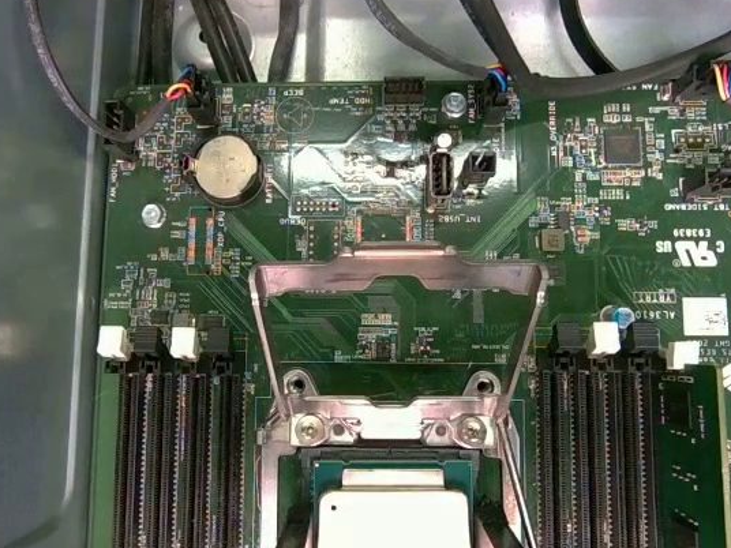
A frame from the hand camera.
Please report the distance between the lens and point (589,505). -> ~153 mm
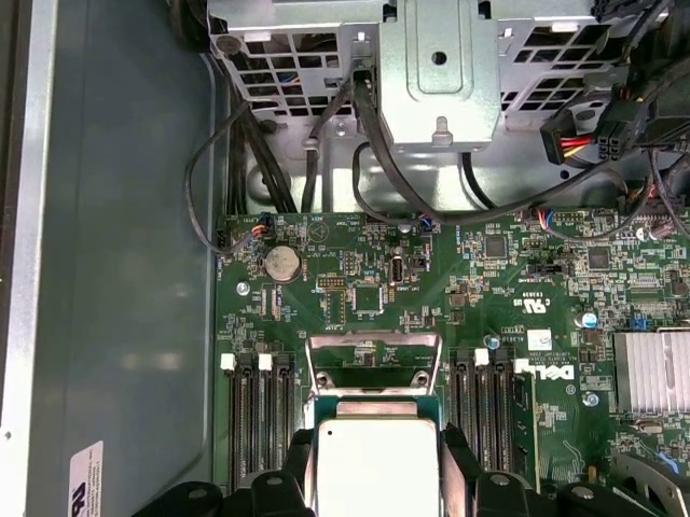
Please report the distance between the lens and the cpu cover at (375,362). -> ~242 mm
